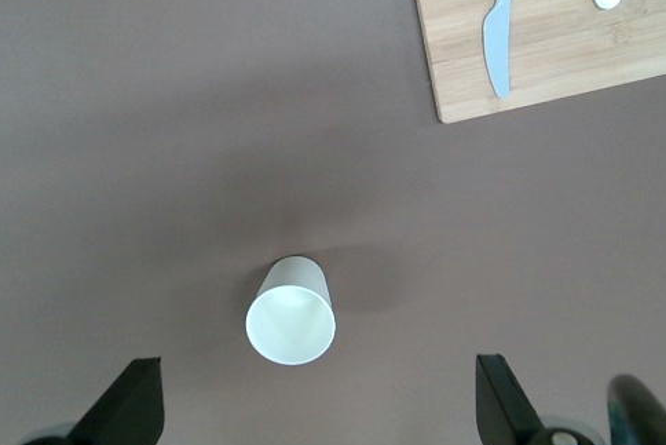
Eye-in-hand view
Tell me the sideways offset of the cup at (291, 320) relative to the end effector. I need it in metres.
left: 0.045 m

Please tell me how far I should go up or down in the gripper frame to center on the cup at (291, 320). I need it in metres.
down: 0.118 m

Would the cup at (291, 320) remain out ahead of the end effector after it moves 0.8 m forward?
no

